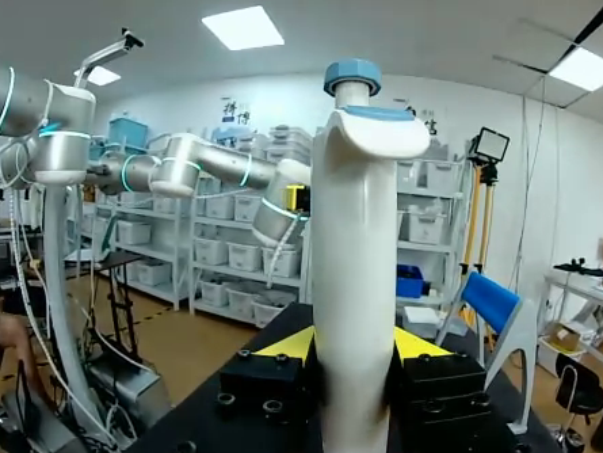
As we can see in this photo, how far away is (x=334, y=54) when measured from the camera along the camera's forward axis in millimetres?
2391

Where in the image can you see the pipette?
[355,318]

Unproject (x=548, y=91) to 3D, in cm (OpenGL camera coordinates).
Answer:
(242.2, 142.2, -184.5)

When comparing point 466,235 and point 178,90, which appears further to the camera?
point 178,90

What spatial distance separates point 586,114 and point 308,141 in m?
3.232

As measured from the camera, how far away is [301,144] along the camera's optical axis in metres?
2.382

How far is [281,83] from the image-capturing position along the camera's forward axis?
2.900m

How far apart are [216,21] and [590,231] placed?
432.4cm

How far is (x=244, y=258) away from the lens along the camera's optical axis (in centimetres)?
246.6

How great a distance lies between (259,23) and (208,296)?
2495 millimetres

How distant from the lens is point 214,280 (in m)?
2.888

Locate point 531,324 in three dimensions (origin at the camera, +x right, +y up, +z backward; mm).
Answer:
(334, -151, -303)

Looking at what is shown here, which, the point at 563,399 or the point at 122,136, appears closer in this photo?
the point at 563,399

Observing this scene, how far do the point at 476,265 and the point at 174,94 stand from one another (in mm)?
4055

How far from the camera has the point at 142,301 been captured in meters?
2.730

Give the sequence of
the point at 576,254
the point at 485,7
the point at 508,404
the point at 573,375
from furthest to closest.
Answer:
the point at 576,254 → the point at 485,7 → the point at 573,375 → the point at 508,404

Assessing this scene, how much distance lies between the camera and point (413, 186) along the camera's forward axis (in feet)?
6.843

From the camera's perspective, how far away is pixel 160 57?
2543mm
